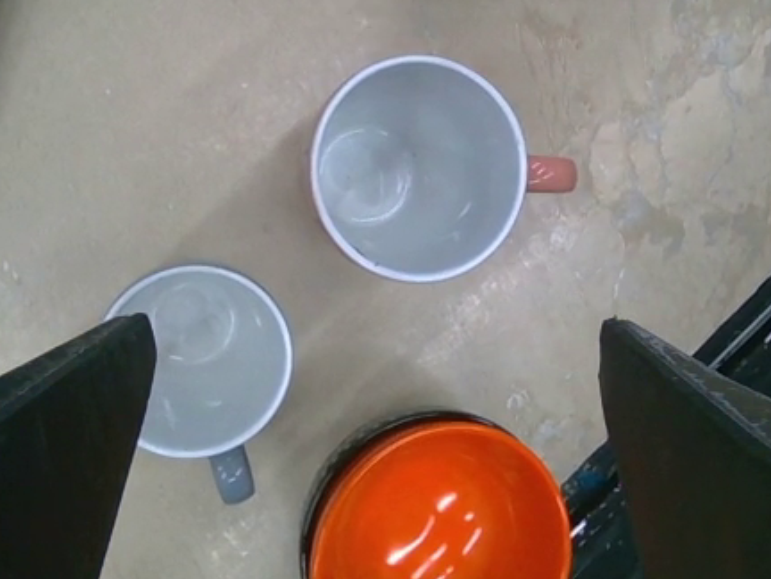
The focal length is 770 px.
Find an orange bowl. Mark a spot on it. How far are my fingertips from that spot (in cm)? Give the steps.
Where the fingertips would meet: at (373, 331), depth ≈ 14.8 cm
Orange bowl: at (441, 544), depth ≈ 33.9 cm
Forward = object depth − fingertip depth = 33.9 − 14.8 = 19.1 cm
Right of the fingertips ≈ 2.1 cm
Down from the fingertips ≈ 12.6 cm
Straight-line distance = √(forward² + right² + down²) = √(19.1² + 2.1² + 12.6²) = 23.0 cm
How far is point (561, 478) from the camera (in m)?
0.408
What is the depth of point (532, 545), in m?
0.332
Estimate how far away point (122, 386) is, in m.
0.131
